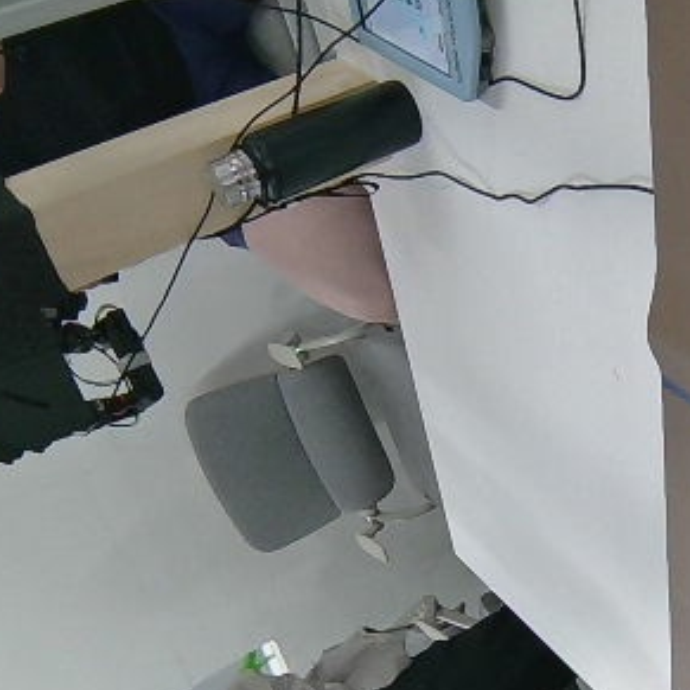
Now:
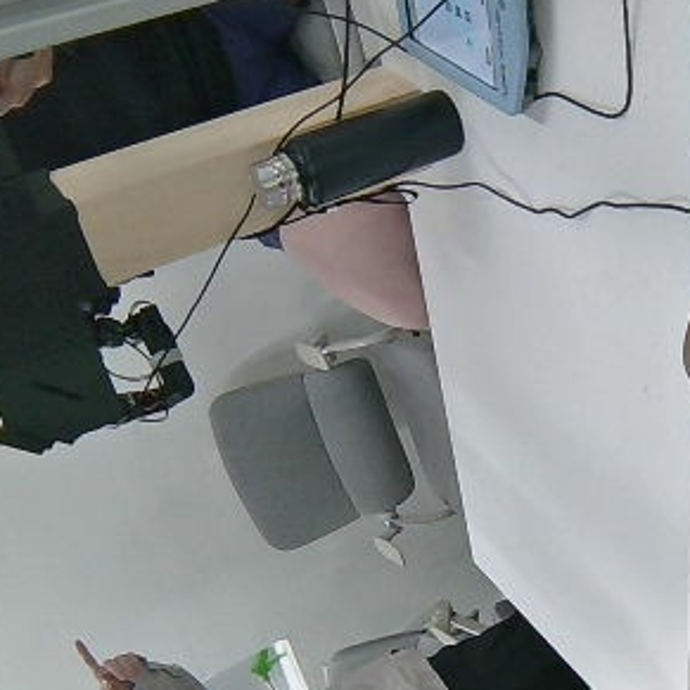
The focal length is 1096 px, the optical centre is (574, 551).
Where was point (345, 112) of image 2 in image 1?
[300, 106]
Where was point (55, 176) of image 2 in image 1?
[10, 182]
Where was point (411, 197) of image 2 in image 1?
[372, 189]
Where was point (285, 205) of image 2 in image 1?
[245, 202]
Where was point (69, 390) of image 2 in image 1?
[36, 398]
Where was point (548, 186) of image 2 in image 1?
[509, 171]
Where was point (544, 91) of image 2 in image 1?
[498, 75]
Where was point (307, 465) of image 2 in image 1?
[285, 465]
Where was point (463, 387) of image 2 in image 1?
[435, 379]
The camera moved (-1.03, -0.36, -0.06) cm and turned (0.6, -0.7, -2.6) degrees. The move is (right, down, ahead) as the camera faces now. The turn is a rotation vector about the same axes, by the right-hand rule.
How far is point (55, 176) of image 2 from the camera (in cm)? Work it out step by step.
In image 1: (10, 182)
Lens distortion: small
Without the rotation = (10, 182) rotated by (-0.6, 0.7, 2.6) degrees = (46, 172)
Parallax in x = 46 − 55 = -9 px, too small to triangulate
Depth ≈ 111.4 cm
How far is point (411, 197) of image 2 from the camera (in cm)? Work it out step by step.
In image 1: (372, 189)
Lens distortion: small
Without the rotation = (372, 189) rotated by (-0.6, 0.7, 2.6) degrees = (403, 194)
Parallax in x = 403 − 411 = -8 px, too small to triangulate
Depth ≈ 136.8 cm
